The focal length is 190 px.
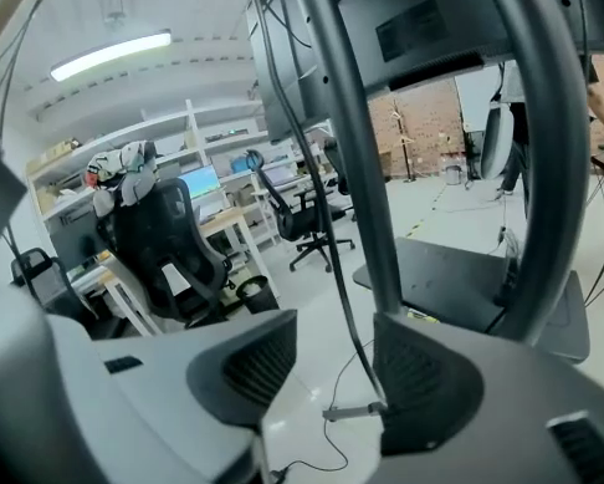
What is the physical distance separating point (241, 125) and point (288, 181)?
1366 mm

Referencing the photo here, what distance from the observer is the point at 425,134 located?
2724 mm

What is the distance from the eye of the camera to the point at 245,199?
241.1cm

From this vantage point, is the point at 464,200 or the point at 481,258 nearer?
the point at 481,258

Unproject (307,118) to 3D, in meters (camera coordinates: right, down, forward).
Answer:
(0.004, -0.278, 0.373)

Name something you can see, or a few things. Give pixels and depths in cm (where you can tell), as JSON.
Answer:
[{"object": "pole", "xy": [358, 149], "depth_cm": 19.8}, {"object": "cable", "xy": [321, 200]}]

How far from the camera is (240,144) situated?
225.5 centimetres

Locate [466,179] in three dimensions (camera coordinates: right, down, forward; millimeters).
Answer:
(2718, -984, 2265)

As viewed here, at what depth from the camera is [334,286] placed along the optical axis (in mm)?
1420

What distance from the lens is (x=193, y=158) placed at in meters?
1.903

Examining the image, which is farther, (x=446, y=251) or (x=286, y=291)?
(x=286, y=291)

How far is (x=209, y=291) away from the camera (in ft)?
3.251

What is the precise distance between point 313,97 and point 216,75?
313.6 cm

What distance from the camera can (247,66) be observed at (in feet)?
7.425

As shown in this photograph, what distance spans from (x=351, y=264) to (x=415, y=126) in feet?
10.705

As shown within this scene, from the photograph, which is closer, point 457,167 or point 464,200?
point 464,200

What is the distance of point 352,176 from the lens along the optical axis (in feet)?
0.718

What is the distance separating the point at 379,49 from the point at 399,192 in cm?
321.3
